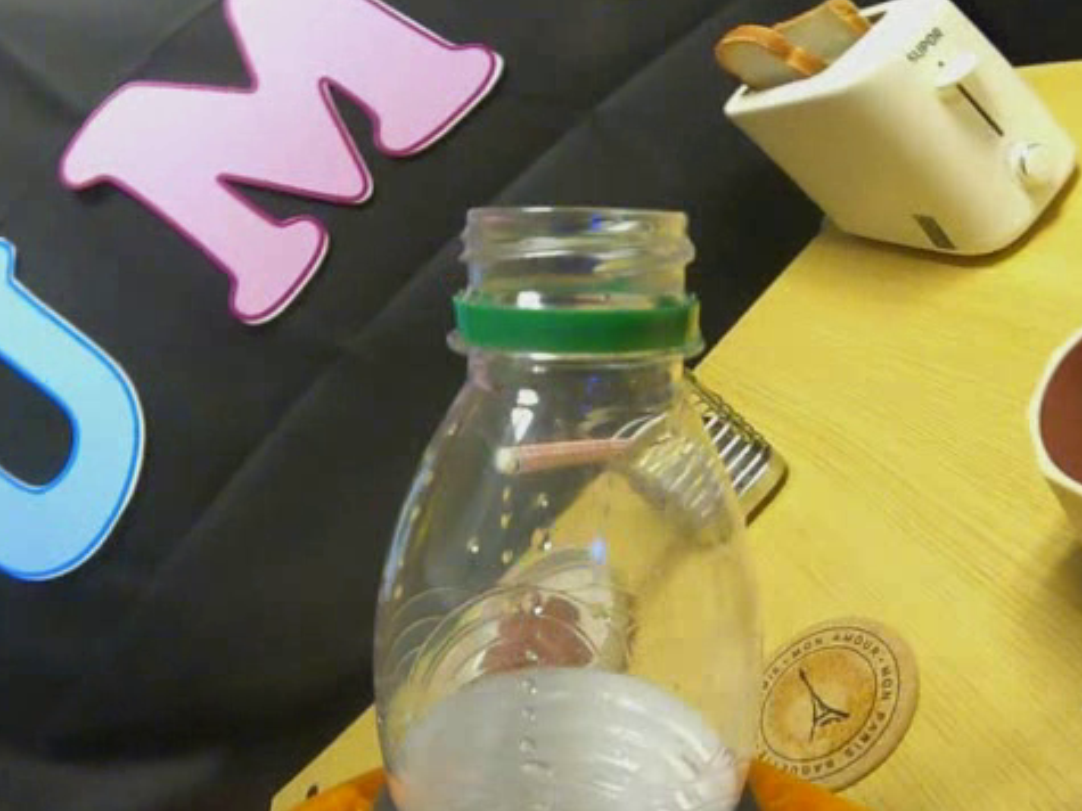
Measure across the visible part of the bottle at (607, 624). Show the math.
Physical size ≈ 5.3 cm
Endpoints: (379, 624), (757, 624)
Size in the image = 757 - 379 = 378 px
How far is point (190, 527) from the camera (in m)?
0.667
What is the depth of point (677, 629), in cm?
9.4
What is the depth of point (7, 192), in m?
0.533
